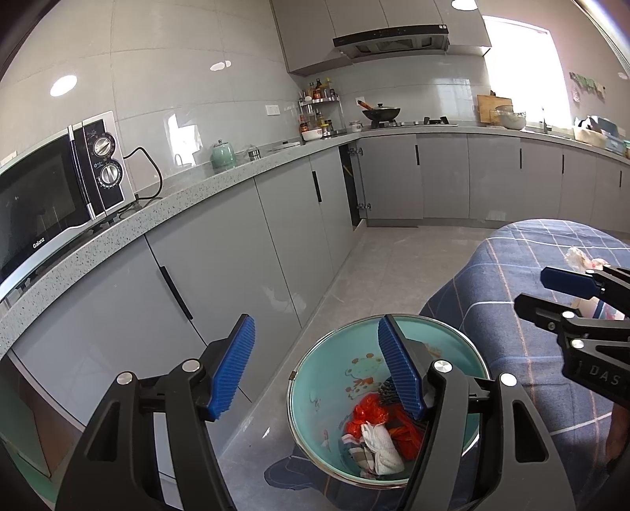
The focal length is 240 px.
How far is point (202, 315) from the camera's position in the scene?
0.56m

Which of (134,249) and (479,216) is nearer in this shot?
(134,249)

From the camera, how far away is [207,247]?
0.57m

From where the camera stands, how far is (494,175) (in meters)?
1.34

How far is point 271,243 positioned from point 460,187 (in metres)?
1.49

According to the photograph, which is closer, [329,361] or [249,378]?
[329,361]

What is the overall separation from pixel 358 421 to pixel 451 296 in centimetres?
26.3

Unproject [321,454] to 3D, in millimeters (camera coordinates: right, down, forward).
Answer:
(6, 195, 184)

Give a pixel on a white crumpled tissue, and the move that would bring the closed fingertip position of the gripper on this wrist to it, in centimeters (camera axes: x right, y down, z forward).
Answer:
(380, 446), offset (10.1, 25.6, 15.2)

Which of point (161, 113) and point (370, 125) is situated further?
point (370, 125)

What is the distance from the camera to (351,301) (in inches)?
49.60

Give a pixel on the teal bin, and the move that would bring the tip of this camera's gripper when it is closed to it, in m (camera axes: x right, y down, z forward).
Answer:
[315,377], offset (0.001, 0.122, 0.162)

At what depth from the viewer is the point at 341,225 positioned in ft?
4.60

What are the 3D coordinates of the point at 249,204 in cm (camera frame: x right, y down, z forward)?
(-19.8, -16.3, 70.3)

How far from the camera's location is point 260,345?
78.4cm

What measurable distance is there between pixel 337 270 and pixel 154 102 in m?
1.36

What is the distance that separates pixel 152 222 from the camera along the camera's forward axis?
1.338 feet

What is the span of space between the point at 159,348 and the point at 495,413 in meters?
0.59

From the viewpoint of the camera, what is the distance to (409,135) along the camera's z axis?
1478mm
